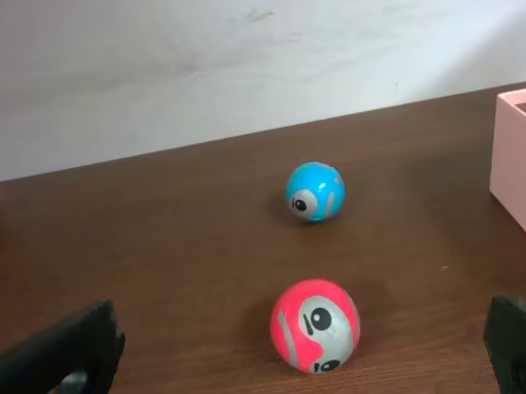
gripper lateral delta to the blue ball located at (314, 185)	7 millimetres to the right
wrist image vertical delta from the tool axis to the red-and-grey ball located at (314, 327)	105 millimetres down
fingertip advance needed to reach the red-and-grey ball located at (314, 327)	95 millimetres
